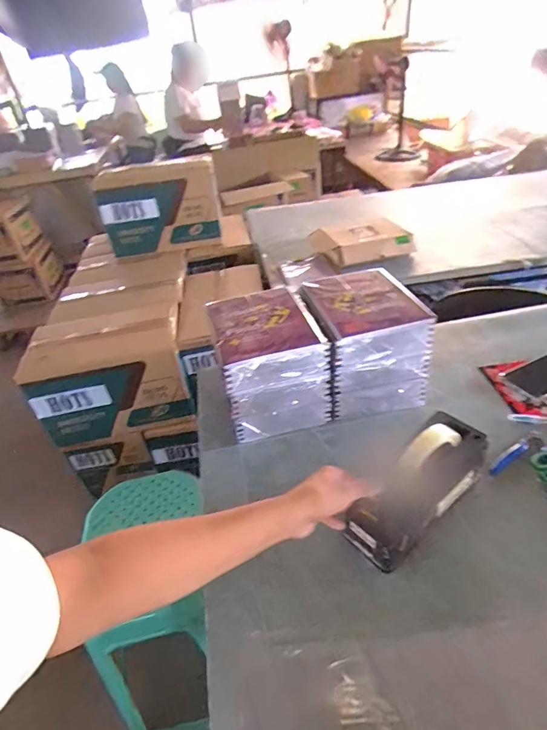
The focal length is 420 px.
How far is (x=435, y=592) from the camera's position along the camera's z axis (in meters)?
0.483

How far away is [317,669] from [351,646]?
0.042 meters

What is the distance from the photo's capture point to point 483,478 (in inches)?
23.04

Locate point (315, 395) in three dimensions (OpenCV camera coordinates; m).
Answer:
(0.068, 0.049, 0.679)

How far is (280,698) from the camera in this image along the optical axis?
1.357ft

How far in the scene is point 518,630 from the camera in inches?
17.89

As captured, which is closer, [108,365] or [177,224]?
[108,365]

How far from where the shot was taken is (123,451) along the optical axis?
1457mm

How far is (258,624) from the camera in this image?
46.5cm

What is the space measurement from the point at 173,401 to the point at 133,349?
0.210 meters

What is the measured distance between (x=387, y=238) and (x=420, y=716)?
135.4 cm

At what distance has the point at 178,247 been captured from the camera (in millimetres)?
1791

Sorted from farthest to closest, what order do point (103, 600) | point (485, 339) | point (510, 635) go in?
point (485, 339) → point (510, 635) → point (103, 600)

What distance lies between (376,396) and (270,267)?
955mm

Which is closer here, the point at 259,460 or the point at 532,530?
the point at 532,530

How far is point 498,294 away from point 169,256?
4.032ft

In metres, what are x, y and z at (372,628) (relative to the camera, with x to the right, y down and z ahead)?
(0.107, 0.285, 0.457)

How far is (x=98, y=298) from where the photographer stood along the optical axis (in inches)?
62.43

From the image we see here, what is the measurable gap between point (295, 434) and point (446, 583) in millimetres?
304

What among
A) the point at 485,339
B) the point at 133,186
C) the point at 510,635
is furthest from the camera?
the point at 133,186

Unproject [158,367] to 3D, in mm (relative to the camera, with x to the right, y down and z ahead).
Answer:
(-334, 8, 1232)

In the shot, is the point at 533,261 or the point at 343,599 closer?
the point at 343,599

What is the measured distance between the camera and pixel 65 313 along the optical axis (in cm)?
151.1
